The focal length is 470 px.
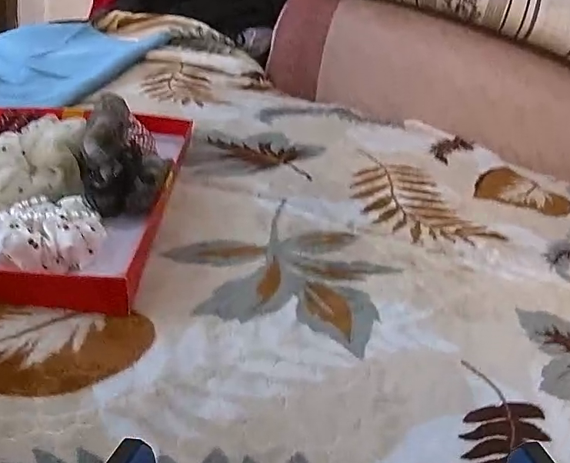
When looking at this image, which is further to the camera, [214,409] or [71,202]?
[71,202]

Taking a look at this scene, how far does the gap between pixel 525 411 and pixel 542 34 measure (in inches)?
21.27

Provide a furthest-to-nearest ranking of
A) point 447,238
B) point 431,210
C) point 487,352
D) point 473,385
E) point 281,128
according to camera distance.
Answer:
point 281,128 → point 431,210 → point 447,238 → point 487,352 → point 473,385

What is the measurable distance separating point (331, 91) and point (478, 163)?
0.860ft

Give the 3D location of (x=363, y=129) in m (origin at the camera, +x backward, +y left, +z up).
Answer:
(-0.610, -0.101, 0.136)

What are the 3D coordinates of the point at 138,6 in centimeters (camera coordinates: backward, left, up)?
(-84.0, 29.5, 45.8)

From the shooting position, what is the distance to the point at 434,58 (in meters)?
0.656

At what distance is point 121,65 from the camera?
0.649 metres

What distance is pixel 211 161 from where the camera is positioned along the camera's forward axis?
47.1 centimetres

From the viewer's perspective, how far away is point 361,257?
0.373 metres

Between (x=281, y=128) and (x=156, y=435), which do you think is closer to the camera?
(x=156, y=435)

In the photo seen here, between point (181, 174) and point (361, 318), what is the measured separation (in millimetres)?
226

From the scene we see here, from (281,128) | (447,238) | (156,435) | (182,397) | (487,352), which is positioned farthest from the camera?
(281,128)

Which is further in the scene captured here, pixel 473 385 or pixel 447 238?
pixel 447 238

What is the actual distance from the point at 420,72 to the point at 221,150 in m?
0.353

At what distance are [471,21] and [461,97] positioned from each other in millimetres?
121

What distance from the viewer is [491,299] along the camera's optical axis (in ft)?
1.151

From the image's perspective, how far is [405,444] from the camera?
229 mm

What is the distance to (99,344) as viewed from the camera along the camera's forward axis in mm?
260

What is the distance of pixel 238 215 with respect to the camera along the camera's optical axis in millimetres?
396

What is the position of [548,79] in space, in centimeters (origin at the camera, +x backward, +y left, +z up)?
(-60.7, -38.2, 24.5)

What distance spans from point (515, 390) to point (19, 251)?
33.5 centimetres

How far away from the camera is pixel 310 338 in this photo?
0.954ft
